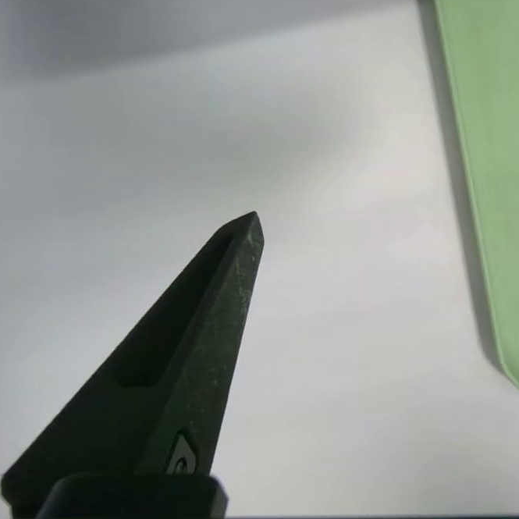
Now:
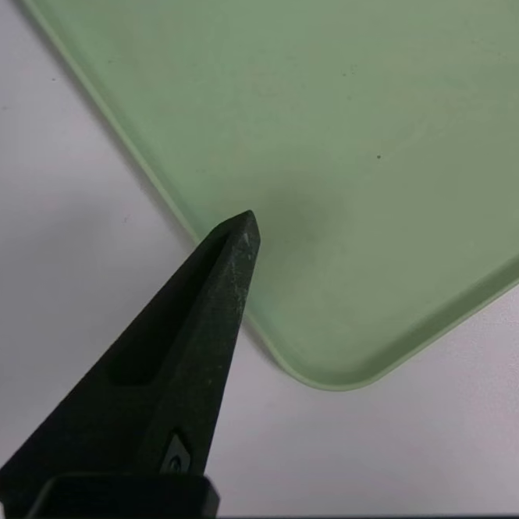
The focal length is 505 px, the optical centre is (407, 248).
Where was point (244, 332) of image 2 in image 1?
[473, 322]
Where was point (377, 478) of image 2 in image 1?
out of view
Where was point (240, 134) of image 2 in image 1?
out of view
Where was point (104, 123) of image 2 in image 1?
[444, 133]
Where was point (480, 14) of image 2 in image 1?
out of view
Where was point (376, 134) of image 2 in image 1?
out of view
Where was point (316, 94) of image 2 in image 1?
out of view
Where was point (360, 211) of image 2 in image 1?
out of view
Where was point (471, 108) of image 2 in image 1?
out of view
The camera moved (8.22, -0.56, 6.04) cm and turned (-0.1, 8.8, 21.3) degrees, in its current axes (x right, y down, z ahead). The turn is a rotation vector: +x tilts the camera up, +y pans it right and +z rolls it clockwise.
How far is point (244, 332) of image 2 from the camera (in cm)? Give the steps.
Same point in image 1: (473, 322)
Lens distortion: small
Corrected for the turn = (473, 322) rotated by (0.1, -8.8, -21.3) degrees = (419, 306)
Shift in x = 419 − 244 = 175 px
Pixels from centre = 419 − 407 = 12 px
Depth = (focal length × move right − pixels from centre × move ahead) / shift = (505 × 8.22 − 12 × 6.04) / 175 = (4151.1 − 72.48) / 175 = 4078.62 / 175 = 23.3 cm
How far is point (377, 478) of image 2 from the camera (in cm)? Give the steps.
Same point in image 1: out of view, so can't triangulate
Depth ≈ 25.6 cm
